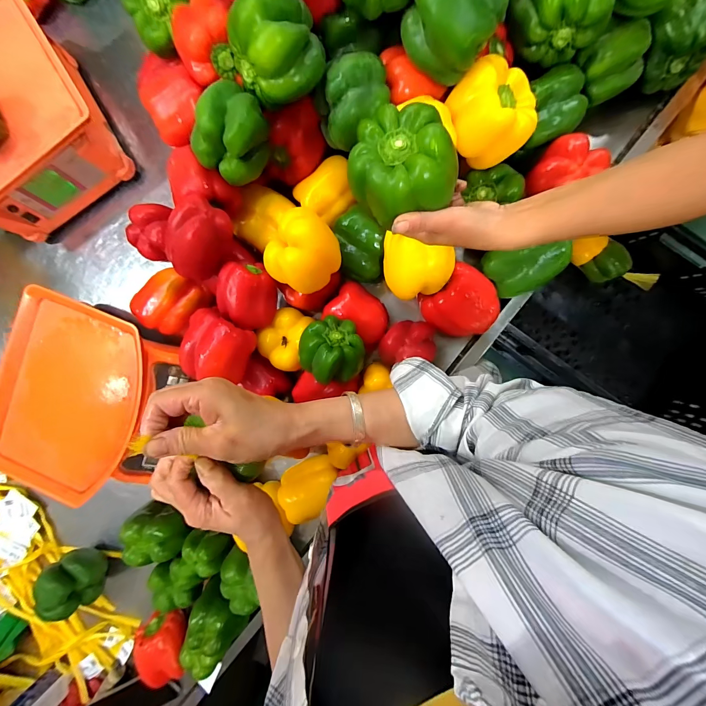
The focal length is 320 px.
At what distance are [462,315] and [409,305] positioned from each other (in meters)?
0.11

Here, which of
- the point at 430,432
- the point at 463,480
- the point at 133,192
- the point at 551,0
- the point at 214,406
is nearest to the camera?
the point at 463,480

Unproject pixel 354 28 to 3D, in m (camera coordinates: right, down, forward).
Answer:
(0.001, -0.393, 0.393)

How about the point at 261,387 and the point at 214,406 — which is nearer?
the point at 214,406

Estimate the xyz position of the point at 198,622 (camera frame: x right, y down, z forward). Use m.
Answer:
(-0.235, 0.411, 0.496)

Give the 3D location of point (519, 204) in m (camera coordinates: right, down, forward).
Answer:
(0.164, -0.146, 0.320)

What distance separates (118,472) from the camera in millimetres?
493

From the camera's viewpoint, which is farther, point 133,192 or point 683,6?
point 133,192

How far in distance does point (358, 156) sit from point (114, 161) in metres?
0.47

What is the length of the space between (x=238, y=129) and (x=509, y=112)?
304 mm

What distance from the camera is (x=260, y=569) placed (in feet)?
1.07

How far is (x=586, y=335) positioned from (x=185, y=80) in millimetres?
1079

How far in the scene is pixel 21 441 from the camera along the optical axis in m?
0.50

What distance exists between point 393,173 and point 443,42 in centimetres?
18.3

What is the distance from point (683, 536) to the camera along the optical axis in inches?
5.00

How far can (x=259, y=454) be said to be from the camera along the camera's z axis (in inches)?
10.17

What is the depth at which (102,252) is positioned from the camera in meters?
0.59

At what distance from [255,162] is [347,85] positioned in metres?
0.14

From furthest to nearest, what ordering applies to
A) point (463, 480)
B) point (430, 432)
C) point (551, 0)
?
point (551, 0), point (430, 432), point (463, 480)

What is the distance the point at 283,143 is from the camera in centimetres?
42.5

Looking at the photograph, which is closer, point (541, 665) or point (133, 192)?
point (541, 665)

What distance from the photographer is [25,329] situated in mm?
474

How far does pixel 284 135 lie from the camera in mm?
421
